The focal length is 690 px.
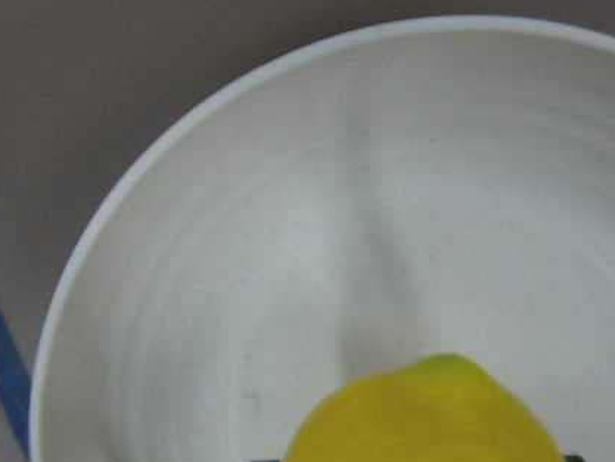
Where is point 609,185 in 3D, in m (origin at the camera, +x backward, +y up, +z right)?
(-0.160, 0.011, 0.072)

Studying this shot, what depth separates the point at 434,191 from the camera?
16.7cm

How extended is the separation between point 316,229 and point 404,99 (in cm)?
3.8

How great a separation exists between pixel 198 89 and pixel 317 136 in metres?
0.034

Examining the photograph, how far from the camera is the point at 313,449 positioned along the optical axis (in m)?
0.141

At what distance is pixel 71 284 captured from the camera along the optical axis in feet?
0.507

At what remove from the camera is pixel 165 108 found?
175 millimetres

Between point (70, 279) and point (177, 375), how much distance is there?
1.52 inches

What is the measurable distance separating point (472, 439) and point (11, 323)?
0.124m

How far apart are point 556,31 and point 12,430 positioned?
170 millimetres

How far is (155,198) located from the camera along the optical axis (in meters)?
0.156

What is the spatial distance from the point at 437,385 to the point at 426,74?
6.9cm

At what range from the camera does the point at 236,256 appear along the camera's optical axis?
6.71 inches

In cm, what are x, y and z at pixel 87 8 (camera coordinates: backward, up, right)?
(-17.3, 5.4, -5.3)

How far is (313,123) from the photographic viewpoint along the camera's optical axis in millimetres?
158

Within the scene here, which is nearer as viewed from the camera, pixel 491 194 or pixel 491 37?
pixel 491 37

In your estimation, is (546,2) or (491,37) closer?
(491,37)

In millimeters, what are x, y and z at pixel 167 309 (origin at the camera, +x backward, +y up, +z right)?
(-171, -19, -34)

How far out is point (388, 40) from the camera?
0.466 feet

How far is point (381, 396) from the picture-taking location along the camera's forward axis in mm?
145
